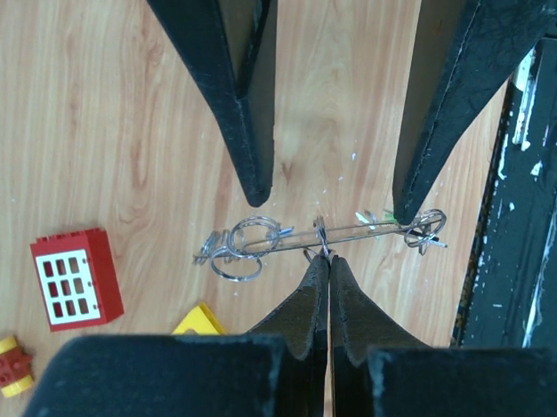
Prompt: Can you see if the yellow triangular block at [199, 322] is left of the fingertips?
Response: yes

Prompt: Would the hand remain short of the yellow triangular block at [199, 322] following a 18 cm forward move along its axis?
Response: no

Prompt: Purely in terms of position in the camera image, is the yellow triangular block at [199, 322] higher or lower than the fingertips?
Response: lower

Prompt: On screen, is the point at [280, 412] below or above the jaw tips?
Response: below

